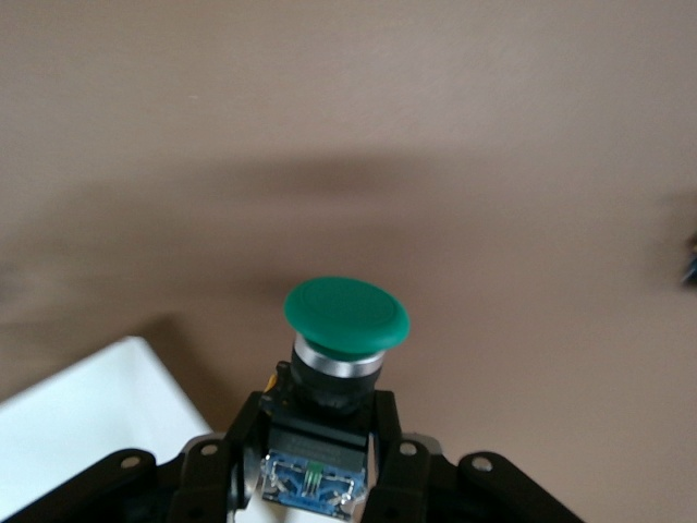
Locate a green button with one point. (346, 313)
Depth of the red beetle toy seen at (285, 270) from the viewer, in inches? Not visible
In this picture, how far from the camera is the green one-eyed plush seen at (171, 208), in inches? Not visible
